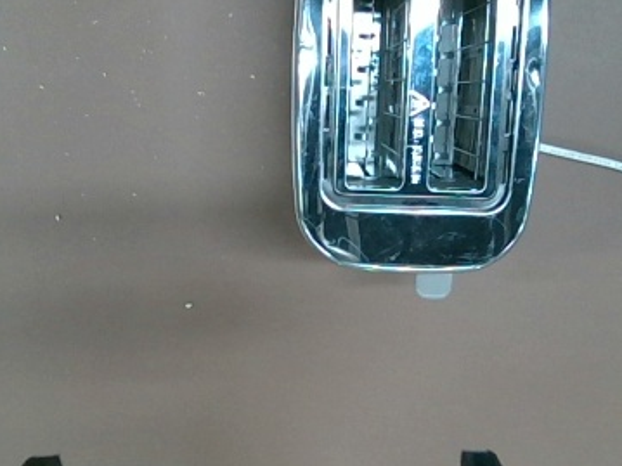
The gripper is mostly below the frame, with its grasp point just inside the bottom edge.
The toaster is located 301 millimeters from the end effector's fingertips.
